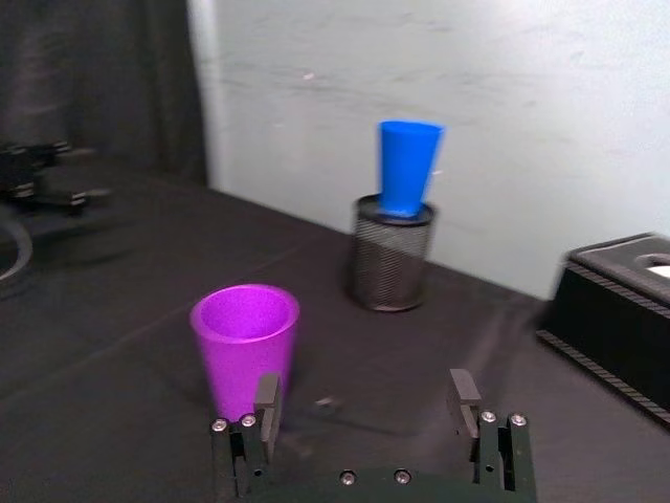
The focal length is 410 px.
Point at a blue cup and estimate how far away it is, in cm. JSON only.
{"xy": [407, 168], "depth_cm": 38.4}
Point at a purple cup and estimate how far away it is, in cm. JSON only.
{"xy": [245, 346], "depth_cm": 23.6}
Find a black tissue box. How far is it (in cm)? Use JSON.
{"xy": [618, 313], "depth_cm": 31.8}
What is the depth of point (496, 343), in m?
0.383
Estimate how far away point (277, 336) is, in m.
0.243
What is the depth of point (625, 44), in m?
0.539
